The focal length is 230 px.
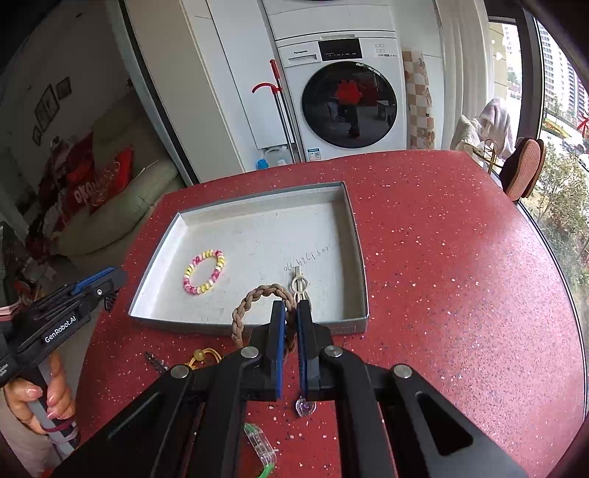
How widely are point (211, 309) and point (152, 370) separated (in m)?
0.119

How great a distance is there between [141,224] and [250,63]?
958 millimetres

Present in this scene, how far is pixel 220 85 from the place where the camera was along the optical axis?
79.0cm

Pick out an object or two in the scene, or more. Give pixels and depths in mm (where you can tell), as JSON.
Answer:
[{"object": "yellow hair tie", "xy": [206, 356]}, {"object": "green bangle", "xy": [261, 452]}, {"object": "brown braided bracelet", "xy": [247, 305]}, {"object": "silver pendant", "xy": [305, 406], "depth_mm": 165}]

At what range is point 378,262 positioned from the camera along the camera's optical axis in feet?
0.829

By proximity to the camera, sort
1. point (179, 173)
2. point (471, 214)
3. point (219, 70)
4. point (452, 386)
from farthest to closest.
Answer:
point (179, 173) > point (219, 70) > point (471, 214) > point (452, 386)

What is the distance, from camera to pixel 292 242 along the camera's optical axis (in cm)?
30.1

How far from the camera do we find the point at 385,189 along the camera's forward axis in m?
0.337

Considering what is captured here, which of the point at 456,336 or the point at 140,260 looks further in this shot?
the point at 140,260

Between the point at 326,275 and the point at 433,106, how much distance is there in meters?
1.353

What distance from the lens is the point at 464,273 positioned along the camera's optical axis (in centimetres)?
20.8

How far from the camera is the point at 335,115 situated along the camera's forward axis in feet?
3.309

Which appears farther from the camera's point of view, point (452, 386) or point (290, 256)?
point (290, 256)

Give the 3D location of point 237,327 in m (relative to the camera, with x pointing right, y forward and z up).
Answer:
(-0.033, 0.138, -0.049)

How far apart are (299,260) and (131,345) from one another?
274 millimetres

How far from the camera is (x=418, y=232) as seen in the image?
0.265 metres

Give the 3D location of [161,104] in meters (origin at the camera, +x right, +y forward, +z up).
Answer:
(-0.582, 0.757, 0.671)

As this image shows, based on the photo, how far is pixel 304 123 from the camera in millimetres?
1059
